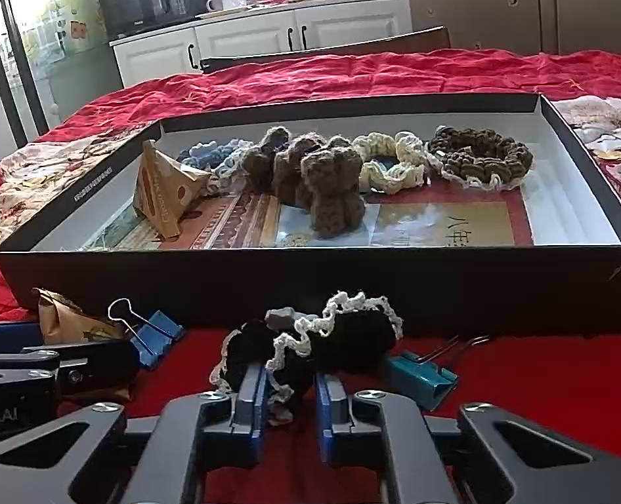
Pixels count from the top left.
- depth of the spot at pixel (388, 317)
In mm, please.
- 147 millimetres
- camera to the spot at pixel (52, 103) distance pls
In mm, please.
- 1843 millimetres
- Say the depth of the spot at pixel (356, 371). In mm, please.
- 150 millimetres
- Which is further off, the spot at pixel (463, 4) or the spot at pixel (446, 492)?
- The spot at pixel (463, 4)
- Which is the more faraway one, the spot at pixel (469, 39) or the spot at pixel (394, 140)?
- The spot at pixel (469, 39)
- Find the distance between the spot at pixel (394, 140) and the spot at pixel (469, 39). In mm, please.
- 1204 millimetres
